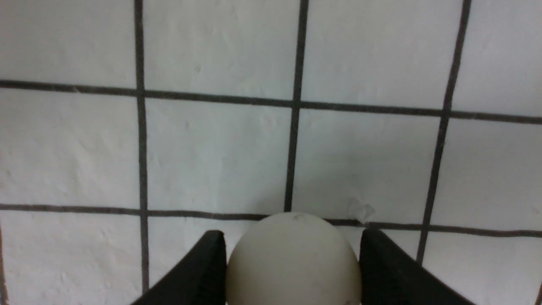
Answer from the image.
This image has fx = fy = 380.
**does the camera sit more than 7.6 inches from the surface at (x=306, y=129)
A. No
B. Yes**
A

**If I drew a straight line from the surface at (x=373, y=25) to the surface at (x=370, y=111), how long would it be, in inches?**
1.0 inches

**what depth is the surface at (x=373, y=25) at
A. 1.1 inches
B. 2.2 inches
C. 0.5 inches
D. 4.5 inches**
D

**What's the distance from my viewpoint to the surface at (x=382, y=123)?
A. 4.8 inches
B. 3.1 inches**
A

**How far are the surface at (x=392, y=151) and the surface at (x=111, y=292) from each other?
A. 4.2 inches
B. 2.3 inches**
A

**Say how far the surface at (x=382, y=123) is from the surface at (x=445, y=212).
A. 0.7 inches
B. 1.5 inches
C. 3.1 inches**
B

